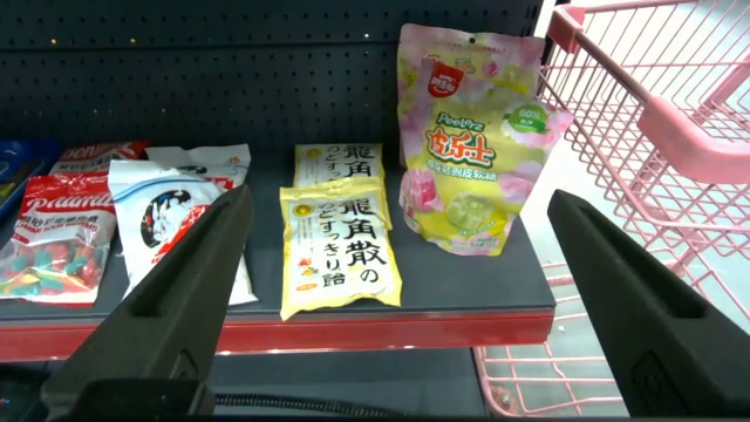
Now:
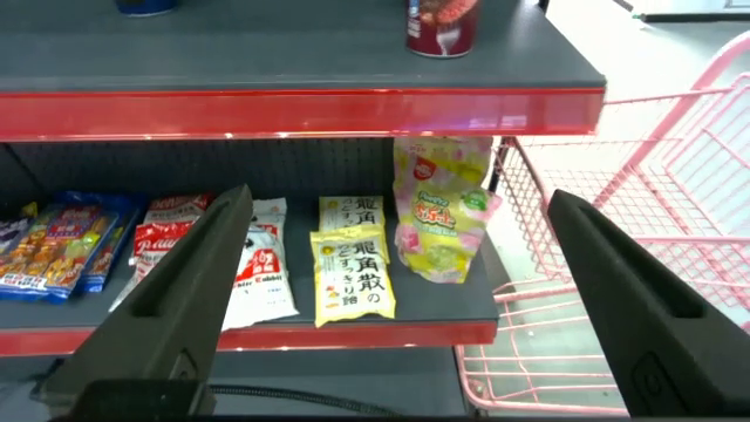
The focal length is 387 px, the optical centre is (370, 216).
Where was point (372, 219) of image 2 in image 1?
[366, 171]
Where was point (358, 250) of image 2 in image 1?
[346, 209]
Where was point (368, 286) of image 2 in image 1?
[361, 259]
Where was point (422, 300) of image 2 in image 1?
[440, 280]
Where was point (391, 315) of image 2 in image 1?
[396, 302]
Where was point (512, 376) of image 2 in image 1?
[548, 384]
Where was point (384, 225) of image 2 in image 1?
[384, 179]
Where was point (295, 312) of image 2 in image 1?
[252, 298]
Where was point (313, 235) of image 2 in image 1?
[284, 191]
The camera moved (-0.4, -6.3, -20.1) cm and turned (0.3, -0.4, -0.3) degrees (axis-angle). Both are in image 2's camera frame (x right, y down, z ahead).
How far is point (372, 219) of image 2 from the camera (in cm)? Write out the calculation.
Same point in image 1: (366, 171)
Lens distortion: small
Without the rotation = (366, 171) rotated by (-0.3, 0.4, 0.3) degrees = (369, 173)
Shift in y = 173 - 219 = -46 px
Pixels from centre = 173 - 216 = -43 px
Depth = (focal length * move down - pixels from centre * move ahead) / shift = (387 * (-6.3) - (-43) * (-20.1)) / (-46) = (-2438.1 - 864.3) / (-46) = -3302.4 / (-46) = 71.8 cm
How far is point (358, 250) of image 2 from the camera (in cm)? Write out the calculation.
Same point in image 1: (346, 209)
Lens distortion: small
Without the rotation = (346, 209) rotated by (-0.3, 0.4, 0.3) degrees = (349, 211)
Shift in y = 211 - 250 = -39 px
Pixels from centre = 211 - 216 = -5 px
Depth = (focal length * move down - pixels from centre * move ahead) / shift = (387 * (-6.3) - (-5) * (-20.1)) / (-39) = (-2438.1 - 100.5) / (-39) = -2538.6 / (-39) = 65.1 cm
